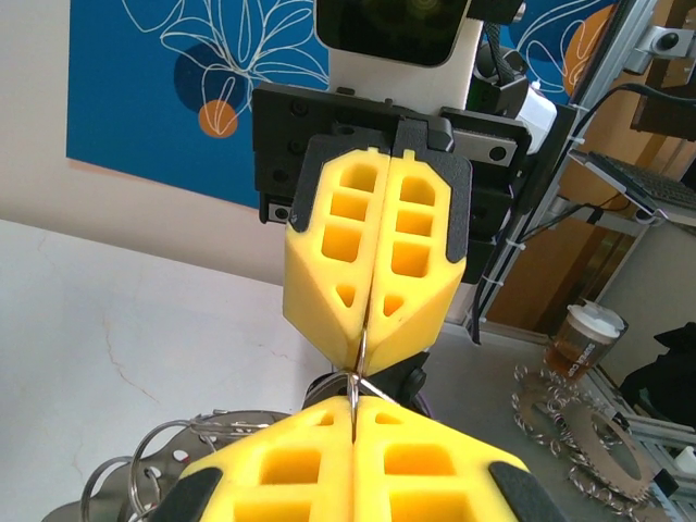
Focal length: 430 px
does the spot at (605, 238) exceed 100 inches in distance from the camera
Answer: no
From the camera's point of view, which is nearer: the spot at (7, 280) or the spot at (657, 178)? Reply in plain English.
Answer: Of the spot at (7, 280) and the spot at (657, 178), the one in front from the camera's view is the spot at (7, 280).
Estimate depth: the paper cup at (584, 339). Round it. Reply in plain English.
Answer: The distance from the camera to the paper cup at (584, 339) is 31 inches.
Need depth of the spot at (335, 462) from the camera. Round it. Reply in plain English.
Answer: From where the picture was taken, the spot at (335, 462) is about 3 inches away.
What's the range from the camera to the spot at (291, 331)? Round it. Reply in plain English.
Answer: Along the camera's viewing axis, the spot at (291, 331) is 27 inches out.
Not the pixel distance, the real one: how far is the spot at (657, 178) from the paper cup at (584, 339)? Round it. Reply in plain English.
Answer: distance from the spot at (657, 178) to the paper cup at (584, 339) is roughly 12 inches
